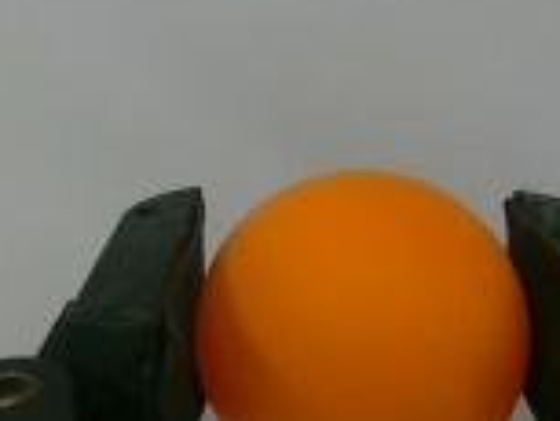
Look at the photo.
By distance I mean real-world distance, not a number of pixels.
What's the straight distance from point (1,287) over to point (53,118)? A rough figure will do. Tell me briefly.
It's about 0.04 meters.
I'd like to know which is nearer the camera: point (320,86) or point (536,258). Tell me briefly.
Going with point (536,258).
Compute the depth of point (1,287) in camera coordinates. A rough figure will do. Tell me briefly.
Roughly 0.15 meters.
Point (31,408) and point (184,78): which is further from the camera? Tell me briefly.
Point (184,78), I'd say.
